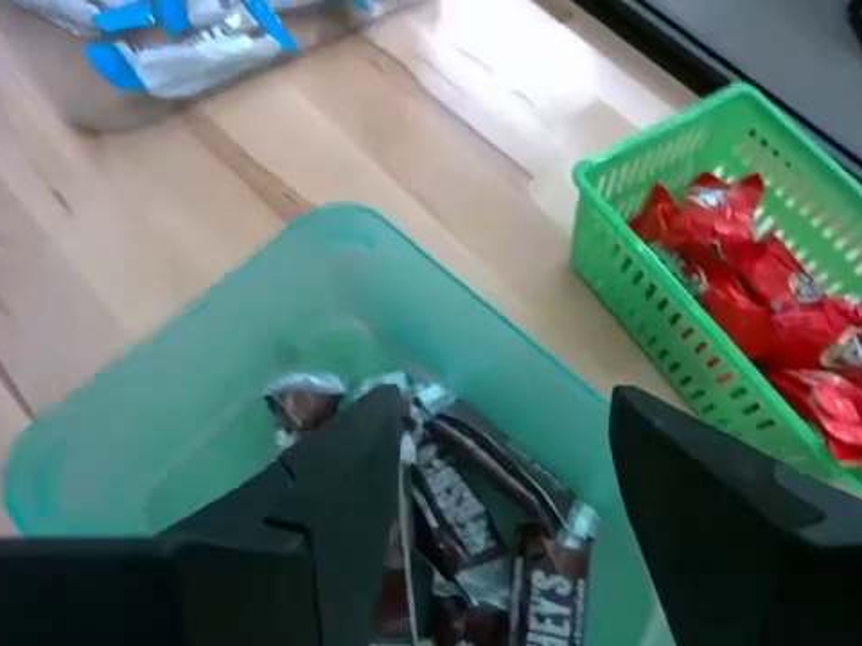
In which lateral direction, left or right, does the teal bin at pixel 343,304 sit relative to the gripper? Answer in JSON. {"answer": "left"}
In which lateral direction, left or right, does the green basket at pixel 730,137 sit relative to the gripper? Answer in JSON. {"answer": "right"}
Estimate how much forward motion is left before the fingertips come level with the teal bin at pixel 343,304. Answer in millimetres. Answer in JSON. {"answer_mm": 131}
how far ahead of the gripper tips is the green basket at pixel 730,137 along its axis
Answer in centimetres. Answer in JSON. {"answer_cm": 19.1}
